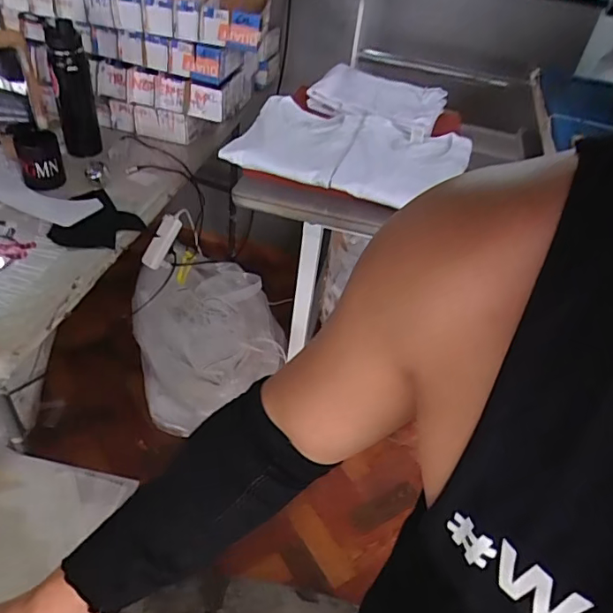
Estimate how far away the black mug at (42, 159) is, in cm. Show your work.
Opposite edges: (32, 127), (46, 191)
Physical size ≈ 13.1 cm
Size in the image = √((46 - 32)² + (191 - 127)²) = 66 px
Focal length ≈ 520 px
Distance from the camera = focal length × physical size / size in the image = 520 × 13.1 / 66 = 103.2 cm
